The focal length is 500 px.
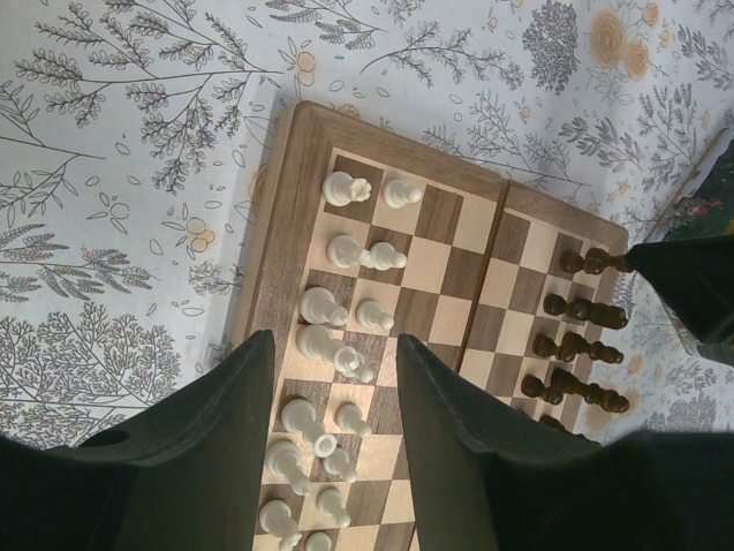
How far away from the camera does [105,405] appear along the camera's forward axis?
0.796 ft

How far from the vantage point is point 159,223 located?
24.3 centimetres

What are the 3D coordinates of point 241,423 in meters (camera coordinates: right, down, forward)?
(-0.025, 0.029, 0.095)

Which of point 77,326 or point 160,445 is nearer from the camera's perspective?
point 160,445

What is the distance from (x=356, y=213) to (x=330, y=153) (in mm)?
35

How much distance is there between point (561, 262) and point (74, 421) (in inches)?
12.62

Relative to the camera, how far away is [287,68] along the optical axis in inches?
10.35

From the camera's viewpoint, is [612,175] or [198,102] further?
[612,175]

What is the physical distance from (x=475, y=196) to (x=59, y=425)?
0.261 m

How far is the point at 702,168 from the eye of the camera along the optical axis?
469 millimetres

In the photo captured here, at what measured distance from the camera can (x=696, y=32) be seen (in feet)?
1.451

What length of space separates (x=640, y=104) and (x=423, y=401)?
42.1 centimetres

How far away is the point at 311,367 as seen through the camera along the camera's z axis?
27.2 cm

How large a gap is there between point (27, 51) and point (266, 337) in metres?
0.175

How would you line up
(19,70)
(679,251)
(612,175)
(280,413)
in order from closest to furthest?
(19,70), (280,413), (679,251), (612,175)

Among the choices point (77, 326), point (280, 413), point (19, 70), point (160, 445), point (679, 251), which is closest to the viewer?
point (160, 445)

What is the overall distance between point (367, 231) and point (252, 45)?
0.113 metres

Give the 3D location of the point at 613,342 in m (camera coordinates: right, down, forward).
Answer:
(0.223, 0.061, 0.456)

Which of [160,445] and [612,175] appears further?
[612,175]

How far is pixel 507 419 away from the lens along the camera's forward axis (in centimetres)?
8.4

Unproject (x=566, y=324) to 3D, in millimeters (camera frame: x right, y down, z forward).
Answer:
(149, 37, 377)

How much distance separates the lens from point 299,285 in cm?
26.0

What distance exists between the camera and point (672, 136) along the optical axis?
45.0 cm
